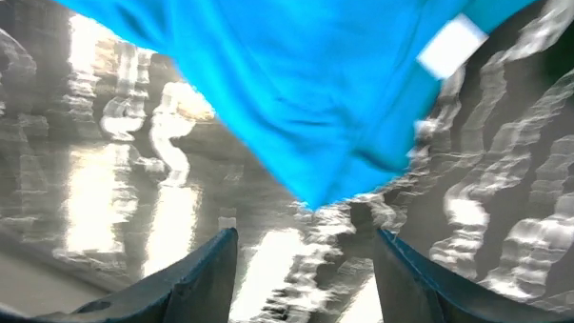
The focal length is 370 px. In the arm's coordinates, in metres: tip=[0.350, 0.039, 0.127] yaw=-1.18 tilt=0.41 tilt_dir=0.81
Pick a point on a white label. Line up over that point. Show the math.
White label: at (460, 38)
Spot straight below the gripper: (334, 139)
Error right in the picture ≈ 0.068 m
Error up in the picture ≈ 0.063 m
Picture right, in the arm's axes = (cos(yaw), sin(yaw)) = (cos(-1.18), sin(-1.18)) = (0.381, -0.925)
Picture up, in the arm's axes = (-sin(yaw), cos(yaw)) = (0.925, 0.381)
Move = error right * picture right + error up * picture up = 0.068 * (0.381, -0.925) + 0.063 * (0.925, 0.381) = (0.084, -0.039) m
Target = tip + move = (0.350, 0.039) + (0.084, -0.039) = (0.434, 0.000) m
Length of the move = sqrt(0.084^2 + (-0.039)^2) = 0.093 m
Lined up before the move (within 0.02 m)? 0.093 >= 0.02, so no
